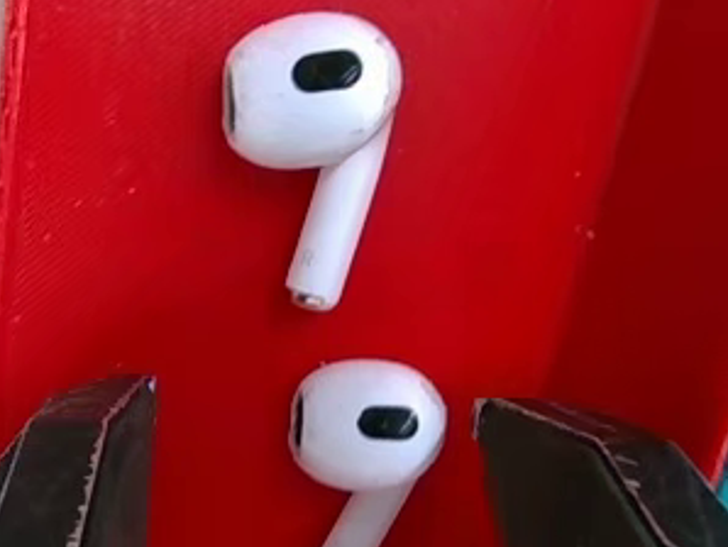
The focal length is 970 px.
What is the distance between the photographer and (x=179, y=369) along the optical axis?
0.108 m

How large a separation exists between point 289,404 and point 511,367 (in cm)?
2.8

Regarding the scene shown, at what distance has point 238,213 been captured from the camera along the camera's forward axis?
0.106 meters

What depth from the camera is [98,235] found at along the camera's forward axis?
10.2 cm

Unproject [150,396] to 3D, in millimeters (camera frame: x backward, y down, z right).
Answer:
(-101, 13, -23)

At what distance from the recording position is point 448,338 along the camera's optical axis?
11.7cm

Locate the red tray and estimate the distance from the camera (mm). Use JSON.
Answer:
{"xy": [145, 140], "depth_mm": 101}

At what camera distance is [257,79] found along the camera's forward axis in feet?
0.308

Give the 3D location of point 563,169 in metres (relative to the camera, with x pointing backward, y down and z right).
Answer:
(-0.116, -0.012, 0.023)

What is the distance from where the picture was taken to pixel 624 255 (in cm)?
11.4

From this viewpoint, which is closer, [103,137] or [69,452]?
[69,452]

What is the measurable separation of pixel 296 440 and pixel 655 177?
49 millimetres

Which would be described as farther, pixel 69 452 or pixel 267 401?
pixel 267 401

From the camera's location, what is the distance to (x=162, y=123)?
0.332ft

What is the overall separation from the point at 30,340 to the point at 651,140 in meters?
0.072

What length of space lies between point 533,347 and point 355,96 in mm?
43

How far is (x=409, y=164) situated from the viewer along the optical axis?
11.0 cm

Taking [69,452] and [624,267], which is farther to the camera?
[624,267]
